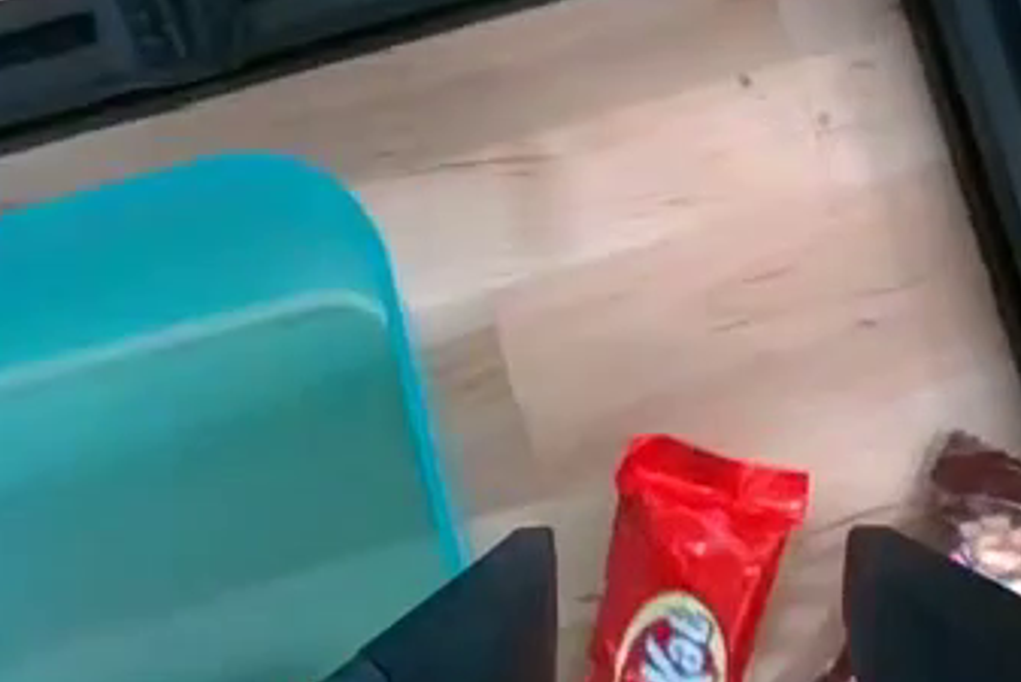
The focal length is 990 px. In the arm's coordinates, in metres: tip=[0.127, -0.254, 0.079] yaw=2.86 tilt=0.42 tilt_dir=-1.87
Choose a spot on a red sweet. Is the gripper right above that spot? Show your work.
Red sweet: pixel (713, 507)
Where the gripper would land: (677, 519)
Offset right in the picture ≈ 0.006 m
Offset up in the picture ≈ 0.003 m
Picture right, in the arm's axes = (cos(yaw), sin(yaw)) = (cos(2.86), sin(2.86)) = (-0.961, 0.278)
Picture up, in the arm's axes = (-sin(yaw), cos(yaw)) = (-0.278, -0.961)
Move = offset right × picture right + offset up × picture up = 0.006 × (-0.961, 0.278) + 0.003 × (-0.278, -0.961) = (-0.007, -0.001) m
New position = tip + move = (0.127, -0.254) + (-0.007, -0.001) = (0.120, -0.255) m
Distance to move = √((-0.007)² + (-0.001)²) = 0.007 m
Lined up (within 0.02 m)? 0.007 < 0.02, so yes
